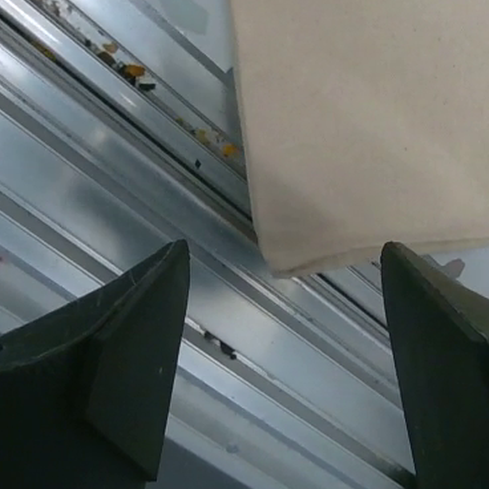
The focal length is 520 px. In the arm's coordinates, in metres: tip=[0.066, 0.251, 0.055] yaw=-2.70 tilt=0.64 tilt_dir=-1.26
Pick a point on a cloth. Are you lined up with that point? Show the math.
Cloth: pixel (469, 71)
Spot straight below the gripper: (275, 216)
Gap right in the image ≈ 0.072 m
Gap up in the image ≈ 0.051 m
Image right, in the arm's axes = (cos(yaw), sin(yaw)) = (cos(-2.70), sin(-2.70)) = (-0.904, -0.427)
Image up, in the arm's axes = (-sin(yaw), cos(yaw)) = (0.427, -0.904)
Move = gap right × image right + gap up × image up = 0.072 × (-0.904, -0.427) + 0.051 × (0.427, -0.904) = (-0.043, -0.077) m
New position = tip + move = (0.066, 0.251) + (-0.043, -0.077) = (0.023, 0.174) m
Distance to move = √((-0.043)² + (-0.077)²) = 0.088 m
Lined up (within 0.02 m)? 0.088 ≥ 0.02, so no
